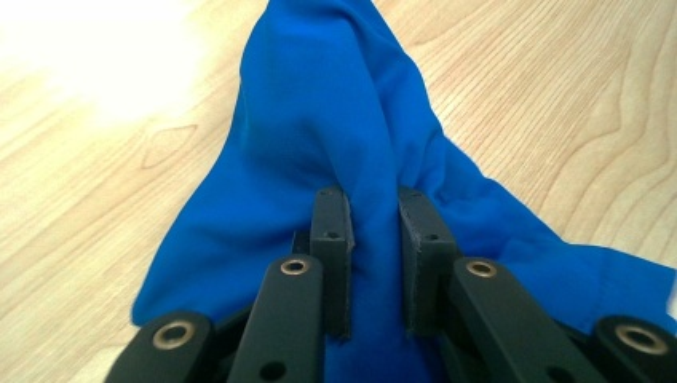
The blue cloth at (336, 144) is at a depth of 102 millimetres.
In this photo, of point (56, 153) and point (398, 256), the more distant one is point (56, 153).
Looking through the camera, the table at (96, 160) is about 159 millimetres away.
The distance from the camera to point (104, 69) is 181 millimetres.
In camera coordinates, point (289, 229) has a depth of 112 millimetres.
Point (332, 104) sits 105 millimetres from the camera.
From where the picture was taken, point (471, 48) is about 192 millimetres away.
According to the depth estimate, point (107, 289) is 135 millimetres from the camera.
